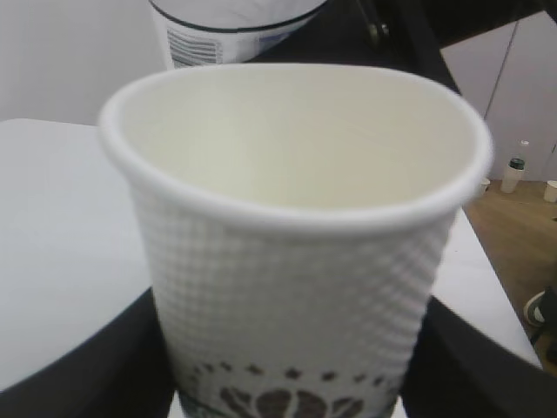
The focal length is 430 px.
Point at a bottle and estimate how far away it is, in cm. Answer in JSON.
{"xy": [513, 174], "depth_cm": 177.6}
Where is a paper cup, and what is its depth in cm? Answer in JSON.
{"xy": [294, 260], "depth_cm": 5.7}
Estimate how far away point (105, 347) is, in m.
0.077
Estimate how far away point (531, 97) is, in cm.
161.7
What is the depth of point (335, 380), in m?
0.074
